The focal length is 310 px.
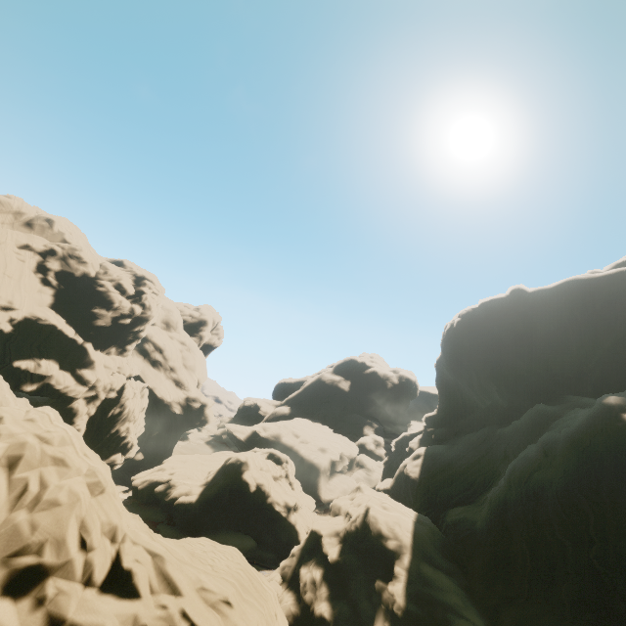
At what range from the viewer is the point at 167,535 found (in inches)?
1517

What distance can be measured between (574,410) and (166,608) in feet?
128

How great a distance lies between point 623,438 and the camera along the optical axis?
23.0 meters

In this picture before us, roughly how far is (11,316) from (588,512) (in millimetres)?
65453

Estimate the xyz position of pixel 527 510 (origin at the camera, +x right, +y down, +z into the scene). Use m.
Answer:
(17.94, 16.47, 26.16)

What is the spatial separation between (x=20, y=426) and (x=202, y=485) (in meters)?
35.5

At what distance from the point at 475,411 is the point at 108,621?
57028 mm

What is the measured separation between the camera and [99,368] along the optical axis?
166ft

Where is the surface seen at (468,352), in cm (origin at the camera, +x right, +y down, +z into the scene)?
(2579, 659, 5206)

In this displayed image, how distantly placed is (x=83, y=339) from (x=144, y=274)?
61.2 feet

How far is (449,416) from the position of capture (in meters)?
57.2

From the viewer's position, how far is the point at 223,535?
130 ft

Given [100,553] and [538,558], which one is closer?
[100,553]

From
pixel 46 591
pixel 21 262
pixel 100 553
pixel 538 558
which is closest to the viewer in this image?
pixel 46 591

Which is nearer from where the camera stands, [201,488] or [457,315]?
[201,488]

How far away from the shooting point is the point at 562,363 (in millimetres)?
42312

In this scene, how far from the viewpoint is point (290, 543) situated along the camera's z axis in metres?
42.1

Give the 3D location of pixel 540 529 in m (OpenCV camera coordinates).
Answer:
(18.18, 17.32, 25.02)

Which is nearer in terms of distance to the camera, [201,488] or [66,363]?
[201,488]

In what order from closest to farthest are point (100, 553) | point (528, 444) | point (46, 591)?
1. point (46, 591)
2. point (100, 553)
3. point (528, 444)

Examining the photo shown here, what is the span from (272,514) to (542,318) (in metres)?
47.7

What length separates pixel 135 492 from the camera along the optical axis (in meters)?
46.7

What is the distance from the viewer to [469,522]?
1305 inches
